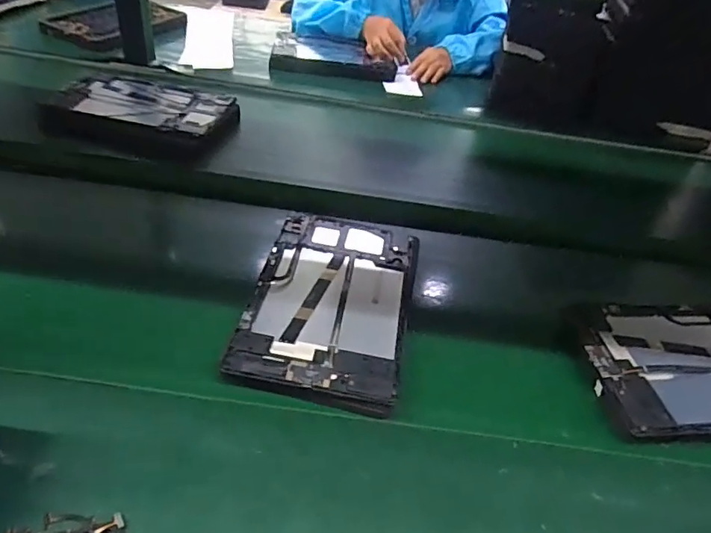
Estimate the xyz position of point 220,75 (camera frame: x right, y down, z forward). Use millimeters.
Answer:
(-251, -356, 951)

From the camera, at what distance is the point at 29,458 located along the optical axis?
0.381m

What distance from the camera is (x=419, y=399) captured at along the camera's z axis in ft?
1.474

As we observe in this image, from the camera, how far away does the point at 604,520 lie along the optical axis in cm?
39.4

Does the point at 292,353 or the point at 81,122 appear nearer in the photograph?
the point at 292,353

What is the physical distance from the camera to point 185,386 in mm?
447

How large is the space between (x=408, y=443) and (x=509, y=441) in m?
0.091

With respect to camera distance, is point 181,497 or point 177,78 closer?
point 181,497

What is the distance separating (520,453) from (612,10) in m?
0.835

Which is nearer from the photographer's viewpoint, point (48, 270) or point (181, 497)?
point (181, 497)

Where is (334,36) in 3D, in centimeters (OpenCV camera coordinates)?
(-4.4, -48.2, 107.0)

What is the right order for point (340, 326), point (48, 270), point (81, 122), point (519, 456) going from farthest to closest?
point (48, 270)
point (81, 122)
point (340, 326)
point (519, 456)

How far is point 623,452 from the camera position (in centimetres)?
44.5

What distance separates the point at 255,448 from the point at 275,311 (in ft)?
0.439

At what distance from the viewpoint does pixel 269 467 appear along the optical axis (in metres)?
0.394

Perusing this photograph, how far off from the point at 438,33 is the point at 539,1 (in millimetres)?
374

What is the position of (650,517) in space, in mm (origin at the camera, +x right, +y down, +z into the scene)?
(231, 197, 401)

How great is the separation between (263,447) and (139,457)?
93mm

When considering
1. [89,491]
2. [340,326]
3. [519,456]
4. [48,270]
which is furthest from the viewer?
[48,270]

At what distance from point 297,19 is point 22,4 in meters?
0.596

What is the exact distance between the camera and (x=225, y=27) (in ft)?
3.686

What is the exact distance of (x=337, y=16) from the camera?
3.527ft

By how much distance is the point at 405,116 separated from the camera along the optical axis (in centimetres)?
96.9
